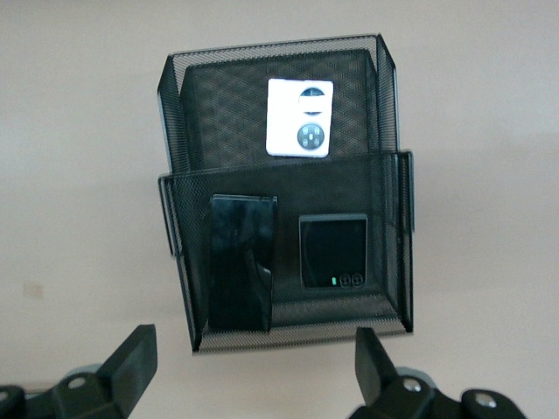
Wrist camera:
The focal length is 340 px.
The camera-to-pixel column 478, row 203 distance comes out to 0.498 m.
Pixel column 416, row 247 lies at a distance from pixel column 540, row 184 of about 0.201 m.
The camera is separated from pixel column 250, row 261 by 0.386 m.
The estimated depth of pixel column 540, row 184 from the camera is 0.493 m.
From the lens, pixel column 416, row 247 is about 0.511 m away.
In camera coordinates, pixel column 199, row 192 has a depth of 0.372 m.
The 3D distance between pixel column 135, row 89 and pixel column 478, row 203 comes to 0.520 m.
